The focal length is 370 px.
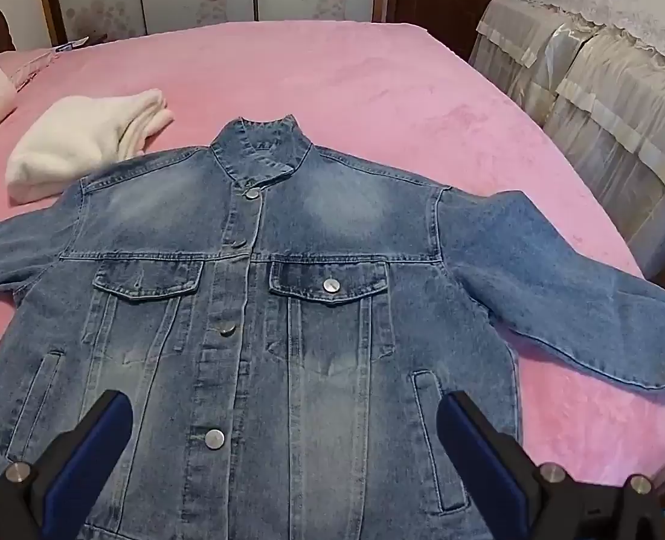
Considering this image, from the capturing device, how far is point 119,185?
0.500 m

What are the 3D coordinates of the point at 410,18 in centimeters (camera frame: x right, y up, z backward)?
(70.3, 204.8, -248.3)

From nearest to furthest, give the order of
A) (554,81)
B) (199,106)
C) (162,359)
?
1. (162,359)
2. (199,106)
3. (554,81)

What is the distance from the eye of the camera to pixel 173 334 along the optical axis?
347 mm

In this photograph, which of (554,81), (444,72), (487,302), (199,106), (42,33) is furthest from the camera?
(42,33)

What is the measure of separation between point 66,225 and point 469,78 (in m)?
1.050

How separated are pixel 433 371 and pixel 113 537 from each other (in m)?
0.332

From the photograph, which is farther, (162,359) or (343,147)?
(343,147)

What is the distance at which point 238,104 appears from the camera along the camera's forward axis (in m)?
0.707

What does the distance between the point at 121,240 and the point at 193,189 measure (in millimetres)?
127

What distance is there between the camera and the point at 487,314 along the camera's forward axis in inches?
15.31

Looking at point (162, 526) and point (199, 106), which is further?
point (199, 106)

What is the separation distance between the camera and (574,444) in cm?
29.5

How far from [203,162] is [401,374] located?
16.43 inches

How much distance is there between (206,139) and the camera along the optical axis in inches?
23.94

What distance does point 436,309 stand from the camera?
38.4 centimetres

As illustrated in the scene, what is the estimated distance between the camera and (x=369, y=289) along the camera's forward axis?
1.301 feet

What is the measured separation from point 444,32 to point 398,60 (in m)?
2.236

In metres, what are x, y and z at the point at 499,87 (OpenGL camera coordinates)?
(0.885, 0.936, -1.610)

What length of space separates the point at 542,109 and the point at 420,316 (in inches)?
54.50

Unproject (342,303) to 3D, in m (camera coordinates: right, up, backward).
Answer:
(0.011, -0.035, -0.385)

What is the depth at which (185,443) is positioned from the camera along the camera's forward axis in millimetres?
279

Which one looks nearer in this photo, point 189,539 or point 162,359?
point 189,539
